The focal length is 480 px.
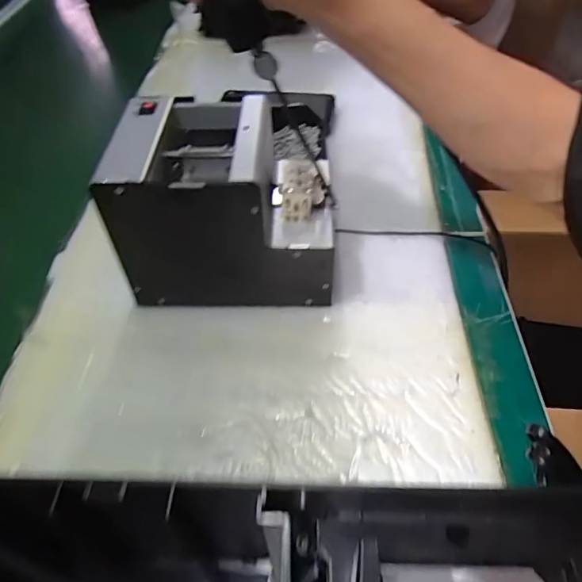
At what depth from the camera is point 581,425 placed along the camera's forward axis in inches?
26.75

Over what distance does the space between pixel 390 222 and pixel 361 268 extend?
3.14 inches

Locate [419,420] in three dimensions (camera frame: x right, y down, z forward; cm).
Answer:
(9.7, 9.8, 36.3)

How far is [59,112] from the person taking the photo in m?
1.964

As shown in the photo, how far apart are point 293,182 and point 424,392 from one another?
0.201 metres

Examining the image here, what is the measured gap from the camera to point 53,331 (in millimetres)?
434

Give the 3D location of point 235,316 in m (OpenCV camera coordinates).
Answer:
(-0.050, 0.024, 0.440)

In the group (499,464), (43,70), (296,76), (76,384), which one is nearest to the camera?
(499,464)

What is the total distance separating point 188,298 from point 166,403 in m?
0.101

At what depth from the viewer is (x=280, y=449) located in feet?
1.153

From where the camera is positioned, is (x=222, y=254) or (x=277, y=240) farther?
(x=222, y=254)

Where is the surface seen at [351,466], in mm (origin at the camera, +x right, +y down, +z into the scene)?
(43, 125, 342)

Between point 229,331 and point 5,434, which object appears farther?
point 229,331

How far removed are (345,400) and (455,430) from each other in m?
0.084

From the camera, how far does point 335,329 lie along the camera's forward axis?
427 mm

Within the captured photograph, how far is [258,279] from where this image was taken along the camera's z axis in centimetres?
44.0

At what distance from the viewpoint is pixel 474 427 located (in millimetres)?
355

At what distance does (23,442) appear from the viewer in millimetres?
356

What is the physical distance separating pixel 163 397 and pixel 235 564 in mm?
144

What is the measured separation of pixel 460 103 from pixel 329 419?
0.786 ft

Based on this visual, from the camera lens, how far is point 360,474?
1.107 ft

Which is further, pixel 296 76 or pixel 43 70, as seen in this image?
pixel 43 70

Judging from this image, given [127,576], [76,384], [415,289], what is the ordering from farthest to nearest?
1. [415,289]
2. [76,384]
3. [127,576]
